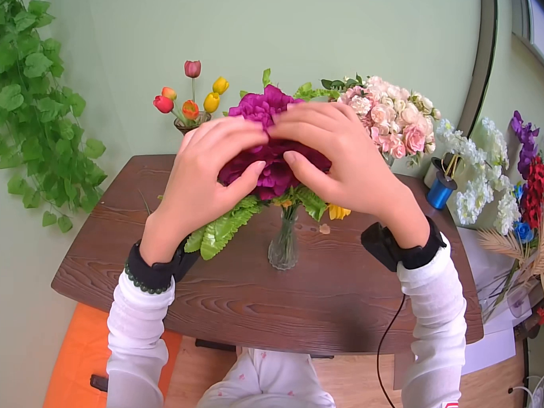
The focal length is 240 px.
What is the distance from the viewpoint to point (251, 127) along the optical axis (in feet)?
0.788

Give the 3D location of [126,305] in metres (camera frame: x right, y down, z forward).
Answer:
(-0.170, 0.120, 0.234)

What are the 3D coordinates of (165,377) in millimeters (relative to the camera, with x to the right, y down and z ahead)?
(-477, 823, 853)

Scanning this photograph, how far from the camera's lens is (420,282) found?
227 millimetres

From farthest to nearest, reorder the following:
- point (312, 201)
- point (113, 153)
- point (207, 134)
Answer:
1. point (113, 153)
2. point (312, 201)
3. point (207, 134)

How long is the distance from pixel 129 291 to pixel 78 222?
69.4 cm

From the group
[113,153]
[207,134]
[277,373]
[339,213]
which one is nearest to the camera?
[207,134]

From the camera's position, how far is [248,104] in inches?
11.12

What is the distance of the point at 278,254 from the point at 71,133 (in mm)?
701

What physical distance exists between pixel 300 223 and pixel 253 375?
1.372 feet

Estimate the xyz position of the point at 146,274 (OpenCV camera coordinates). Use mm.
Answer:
(-136, 76, 232)

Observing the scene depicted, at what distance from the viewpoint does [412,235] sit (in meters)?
0.211

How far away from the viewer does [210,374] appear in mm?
945

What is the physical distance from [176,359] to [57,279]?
2.462 ft

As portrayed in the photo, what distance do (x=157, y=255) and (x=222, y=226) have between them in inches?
3.06

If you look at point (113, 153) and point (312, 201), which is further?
point (113, 153)

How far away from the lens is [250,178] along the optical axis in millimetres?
237

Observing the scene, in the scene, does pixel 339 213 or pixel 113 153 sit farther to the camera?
pixel 113 153

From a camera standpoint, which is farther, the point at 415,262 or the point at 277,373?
the point at 277,373

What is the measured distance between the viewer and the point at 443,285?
216 mm

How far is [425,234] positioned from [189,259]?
0.280m

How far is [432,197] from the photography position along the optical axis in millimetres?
712

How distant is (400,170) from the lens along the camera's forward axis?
0.794m
